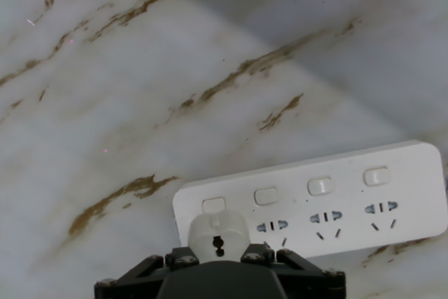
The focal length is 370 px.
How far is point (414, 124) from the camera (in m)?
0.309
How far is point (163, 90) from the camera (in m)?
0.318
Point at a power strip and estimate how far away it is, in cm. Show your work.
Position in the image: (359, 199)
Edges: (303, 161), (320, 254)
Apparent size = sqrt((320 - 303)^2 + (254 - 161)^2) = 95 px
Physical size ≈ 7.2 cm
Distance = focal length * physical size / apparent size = 370 * 7.2 / 95 = 28.0 cm
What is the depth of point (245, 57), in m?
0.311
